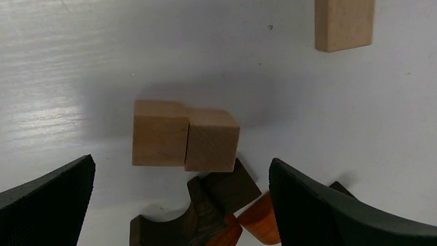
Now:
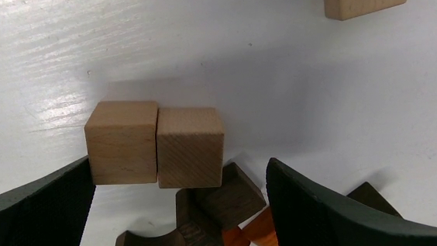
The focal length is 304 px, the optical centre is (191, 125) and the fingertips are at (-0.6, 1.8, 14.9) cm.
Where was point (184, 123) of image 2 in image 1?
[209, 118]
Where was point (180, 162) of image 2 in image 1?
[204, 149]
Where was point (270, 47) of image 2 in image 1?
[274, 68]
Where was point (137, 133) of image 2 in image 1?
[175, 123]
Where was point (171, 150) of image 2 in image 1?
[199, 139]
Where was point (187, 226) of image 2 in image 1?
[202, 206]
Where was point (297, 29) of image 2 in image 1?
[295, 56]
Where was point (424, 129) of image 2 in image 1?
[380, 141]
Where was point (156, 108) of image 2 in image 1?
[184, 107]
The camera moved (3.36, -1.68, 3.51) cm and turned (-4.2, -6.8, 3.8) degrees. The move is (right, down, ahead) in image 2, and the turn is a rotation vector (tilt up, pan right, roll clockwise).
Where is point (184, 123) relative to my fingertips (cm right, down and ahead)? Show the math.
Same point in image 1: (209, 118)
Lens distortion: small
With the camera's turn undone = (209, 118) rotated by (4.2, 6.8, -3.8) degrees = (245, 93)
Disparity in x = 245 − 184 = 61 px
Pixels from centre = 245 − 191 = 54 px
Depth = (focal length × move right − pixels from centre × move ahead) ÷ disparity = (304 × 3.36 − 54 × 3.51) ÷ 61 = (1021.44 − 189.54) ÷ 61 = 831.9 ÷ 61 = 13.6 cm
Right of the camera = (x − centre x) × depth ÷ focal length = (184 − 191) × 13.6 ÷ 304 = -0.3 cm
Down from the camera = (y − centre y) × depth ÷ focal length = (123 − 125) × 13.6 ÷ 304 = -0.1 cm
Offset = (right, down, depth) − fingertips = (-0.3, -0.1, 13.6) − (-0.6, 1.8, 14.9) = (0.3, -1.9, -1.3) cm
Is that point where the fingertips would close? no
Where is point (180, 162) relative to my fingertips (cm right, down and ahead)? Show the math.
Same point in image 1: (204, 149)
Lens distortion: small
With the camera's turn undone = (204, 149) rotated by (4.2, 6.8, -3.8) degrees = (241, 125)
Disparity in x = 241 − 180 = 61 px
Pixels from centre = 241 − 191 = 50 px
Depth = (focal length × move right − pixels from centre × move ahead) ÷ disparity = (304 × 3.36 − 50 × 3.51) ÷ 61 = (1021.44 − 175.5) ÷ 61 = 845.94 ÷ 61 = 13.9 cm
Right of the camera = (x − centre x) × depth ÷ focal length = (180 − 191) × 13.9 ÷ 304 = -0.5 cm
Down from the camera = (y − centre y) × depth ÷ focal length = (162 − 125) × 13.9 ÷ 304 = 1.7 cm
Offset = (right, down, depth) − fingertips = (-0.5, 1.7, 13.9) − (-0.6, 1.8, 14.9) = (0.1, -0.1, -1.0) cm
Is that point where the fingertips would close? yes
